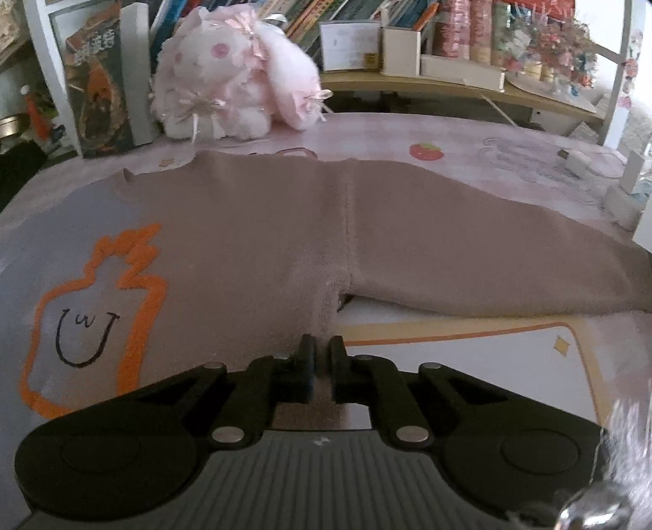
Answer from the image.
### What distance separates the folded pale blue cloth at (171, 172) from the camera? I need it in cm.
I can't spot any folded pale blue cloth.

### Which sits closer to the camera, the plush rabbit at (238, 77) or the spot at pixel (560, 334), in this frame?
From the camera's viewpoint, the closer of the plush rabbit at (238, 77) and the spot at pixel (560, 334) is the spot at pixel (560, 334).

